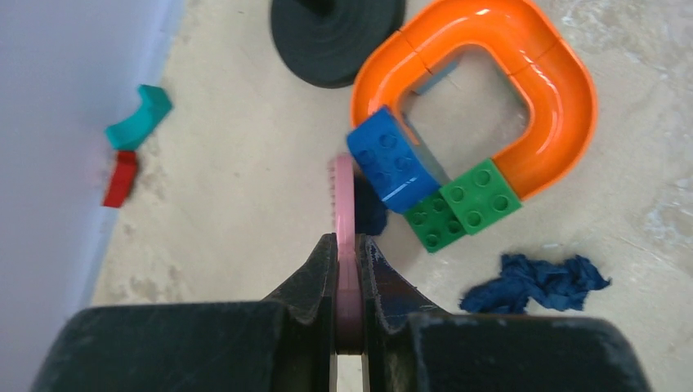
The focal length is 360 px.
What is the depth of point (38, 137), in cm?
32.5
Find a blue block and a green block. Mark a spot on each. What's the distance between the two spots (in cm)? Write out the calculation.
Blue block: pixel (403, 181), depth ≈ 20.9 cm
Green block: pixel (480, 196), depth ≈ 19.2 cm
Offset in the image plane ≈ 4.0 cm
Depth offset = 20.9 - 19.2 = 1.7 cm
Total distance = √(offset in the image plane² + depth offset²) = √(4.0² + 1.7²) = 4.3 cm
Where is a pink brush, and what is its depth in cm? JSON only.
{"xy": [350, 305], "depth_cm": 10.2}
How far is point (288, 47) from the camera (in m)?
0.277
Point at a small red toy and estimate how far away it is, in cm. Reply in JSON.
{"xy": [121, 184], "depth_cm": 37.7}
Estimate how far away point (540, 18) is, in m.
0.187
